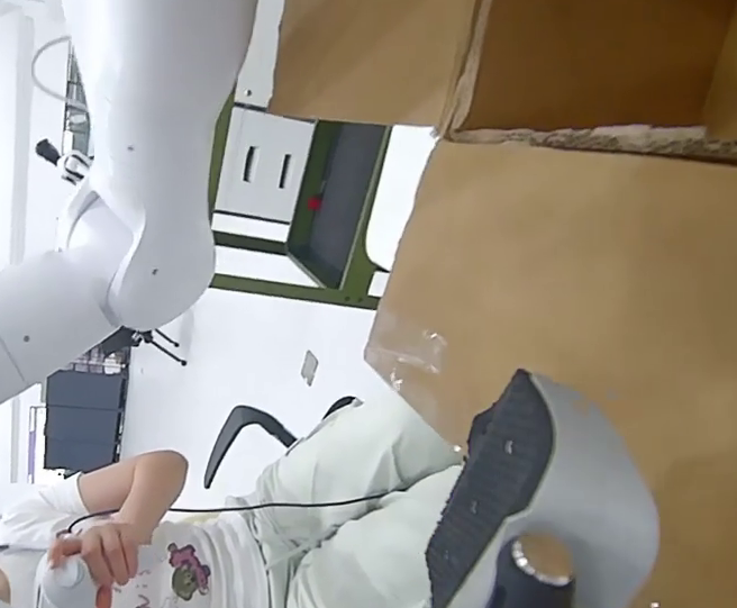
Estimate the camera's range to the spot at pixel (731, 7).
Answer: The depth is 343 mm.
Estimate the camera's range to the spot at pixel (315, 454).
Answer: The depth is 818 mm.
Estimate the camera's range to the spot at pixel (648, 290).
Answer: The depth is 181 mm.
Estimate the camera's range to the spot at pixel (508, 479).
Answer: The depth is 88 mm.
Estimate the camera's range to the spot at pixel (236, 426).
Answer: The depth is 992 mm.
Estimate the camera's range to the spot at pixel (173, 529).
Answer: The depth is 741 mm.
